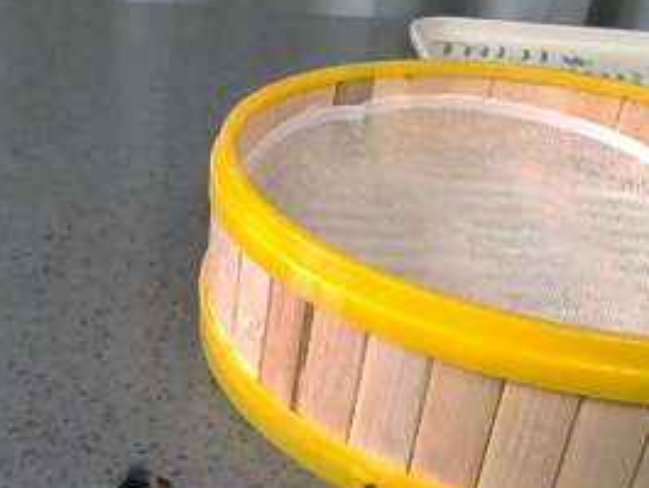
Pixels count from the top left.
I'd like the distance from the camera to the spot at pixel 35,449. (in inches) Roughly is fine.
10 inches

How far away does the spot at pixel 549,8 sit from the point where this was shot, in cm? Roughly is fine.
76 centimeters

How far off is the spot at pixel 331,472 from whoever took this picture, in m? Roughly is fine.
0.27 meters

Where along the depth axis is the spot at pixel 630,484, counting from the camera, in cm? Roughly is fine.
25 centimeters

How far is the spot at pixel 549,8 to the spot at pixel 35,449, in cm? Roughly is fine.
60 centimeters

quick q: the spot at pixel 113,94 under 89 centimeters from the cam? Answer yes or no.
yes

